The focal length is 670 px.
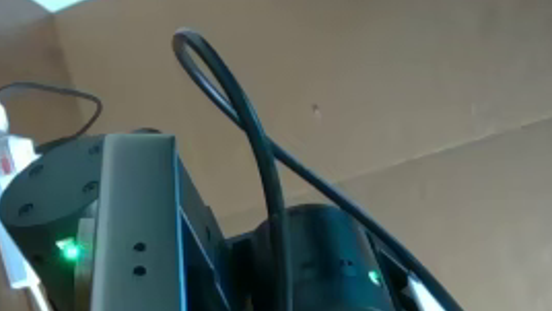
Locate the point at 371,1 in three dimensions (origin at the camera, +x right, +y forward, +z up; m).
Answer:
(0.133, 1.048, 0.225)

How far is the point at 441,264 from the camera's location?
1029 mm

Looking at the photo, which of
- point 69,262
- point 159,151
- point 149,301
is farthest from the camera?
point 69,262

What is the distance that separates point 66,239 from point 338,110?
83.9 cm

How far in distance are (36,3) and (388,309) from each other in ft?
3.055

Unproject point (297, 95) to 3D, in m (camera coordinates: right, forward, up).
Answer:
(0.027, 1.051, 0.089)

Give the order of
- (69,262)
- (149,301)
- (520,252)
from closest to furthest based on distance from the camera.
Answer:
(149,301), (69,262), (520,252)

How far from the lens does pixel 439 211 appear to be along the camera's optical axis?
1033mm

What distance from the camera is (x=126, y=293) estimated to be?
0.084 metres

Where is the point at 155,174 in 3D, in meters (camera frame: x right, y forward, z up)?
(-0.020, 0.106, -0.003)

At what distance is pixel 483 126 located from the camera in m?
1.034

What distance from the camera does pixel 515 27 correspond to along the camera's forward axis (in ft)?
3.395

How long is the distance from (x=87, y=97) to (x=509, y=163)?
64.6 centimetres

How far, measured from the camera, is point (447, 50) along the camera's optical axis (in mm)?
1039

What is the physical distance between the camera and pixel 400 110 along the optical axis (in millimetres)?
1041

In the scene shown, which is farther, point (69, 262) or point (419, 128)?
point (419, 128)

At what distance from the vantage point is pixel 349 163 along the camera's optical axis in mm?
1042

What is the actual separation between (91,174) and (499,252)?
878mm

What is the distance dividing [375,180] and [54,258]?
83.8cm

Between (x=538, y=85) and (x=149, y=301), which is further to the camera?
(x=538, y=85)

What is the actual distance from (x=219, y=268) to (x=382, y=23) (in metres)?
0.831

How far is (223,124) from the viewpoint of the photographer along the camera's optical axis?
1.058 m

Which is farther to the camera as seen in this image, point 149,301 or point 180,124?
point 180,124
